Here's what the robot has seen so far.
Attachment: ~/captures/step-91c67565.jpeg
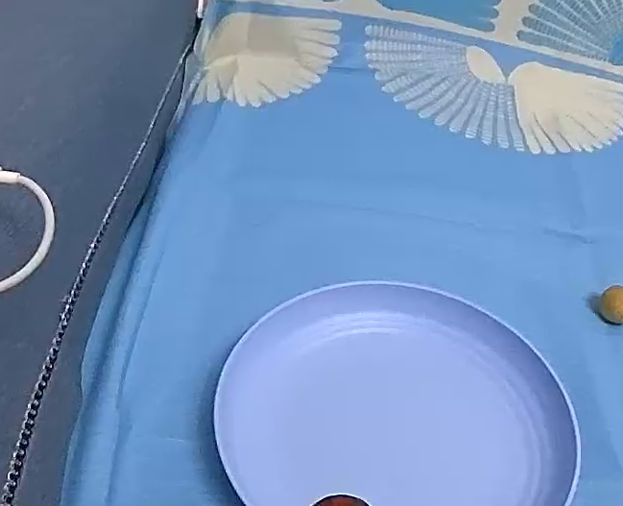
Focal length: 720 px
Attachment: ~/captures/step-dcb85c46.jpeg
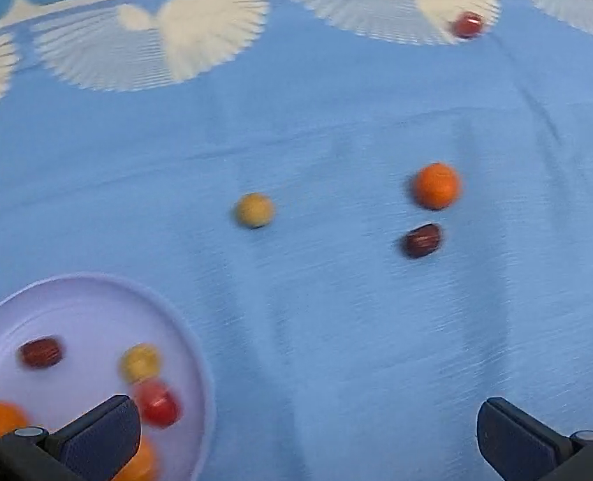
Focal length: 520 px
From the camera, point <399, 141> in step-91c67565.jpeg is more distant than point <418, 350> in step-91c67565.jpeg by 182 mm.
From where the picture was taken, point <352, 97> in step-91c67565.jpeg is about 655 mm away.
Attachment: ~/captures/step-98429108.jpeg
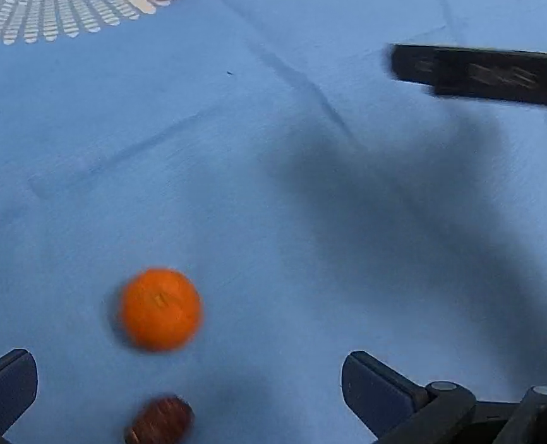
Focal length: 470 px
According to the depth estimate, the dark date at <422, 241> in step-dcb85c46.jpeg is 381 mm from the camera.
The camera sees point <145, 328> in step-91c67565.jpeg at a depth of 423 mm.
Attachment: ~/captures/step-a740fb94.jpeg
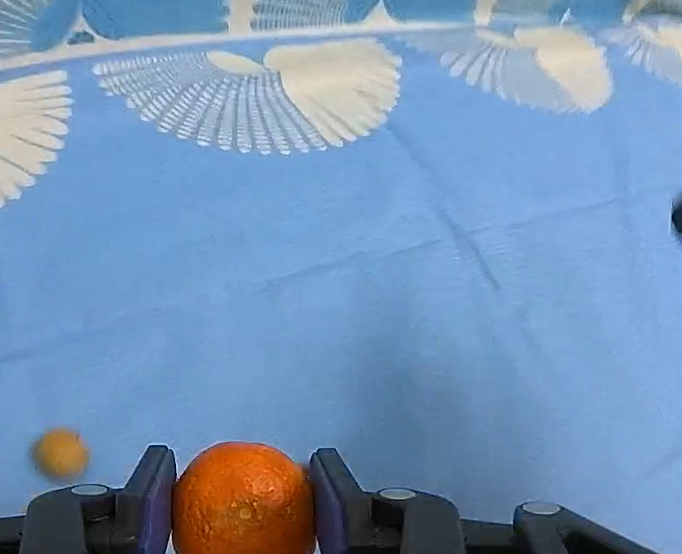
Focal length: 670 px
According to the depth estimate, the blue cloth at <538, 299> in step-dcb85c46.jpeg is 366 mm from the camera.
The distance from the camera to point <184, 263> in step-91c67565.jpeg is 471 mm.
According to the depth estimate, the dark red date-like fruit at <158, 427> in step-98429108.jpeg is 175 mm from the camera.
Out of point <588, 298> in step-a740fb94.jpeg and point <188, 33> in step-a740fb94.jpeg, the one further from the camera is point <188, 33> in step-a740fb94.jpeg.
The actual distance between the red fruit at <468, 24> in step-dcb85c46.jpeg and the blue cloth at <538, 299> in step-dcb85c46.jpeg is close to 337 mm.
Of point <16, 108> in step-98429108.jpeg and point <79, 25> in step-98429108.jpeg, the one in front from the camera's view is point <16, 108> in step-98429108.jpeg.
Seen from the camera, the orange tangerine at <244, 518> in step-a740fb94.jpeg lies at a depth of 120 mm.
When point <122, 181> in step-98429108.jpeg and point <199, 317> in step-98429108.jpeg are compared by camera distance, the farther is point <122, 181> in step-98429108.jpeg.
